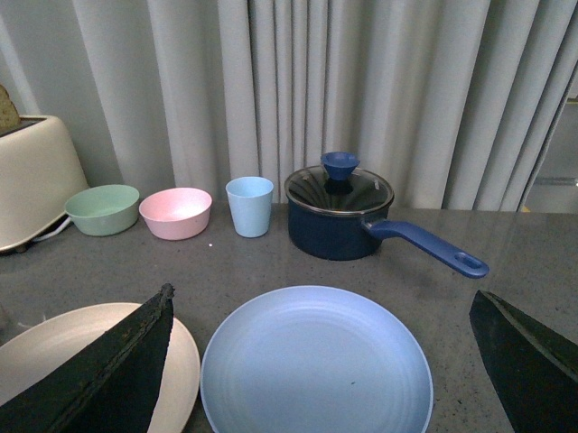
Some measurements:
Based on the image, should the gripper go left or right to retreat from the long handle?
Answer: Left
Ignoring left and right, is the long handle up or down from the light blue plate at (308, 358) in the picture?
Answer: Up
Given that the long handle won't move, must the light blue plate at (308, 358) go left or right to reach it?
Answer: Right
